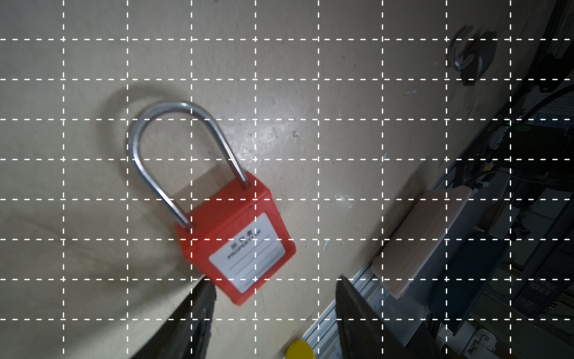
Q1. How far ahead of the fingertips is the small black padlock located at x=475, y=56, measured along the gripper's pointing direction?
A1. 5.3 inches

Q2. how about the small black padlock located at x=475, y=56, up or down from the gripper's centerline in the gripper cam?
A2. up

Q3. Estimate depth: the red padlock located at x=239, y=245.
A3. 3.2 inches

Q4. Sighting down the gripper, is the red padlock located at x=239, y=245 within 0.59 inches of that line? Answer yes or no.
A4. no

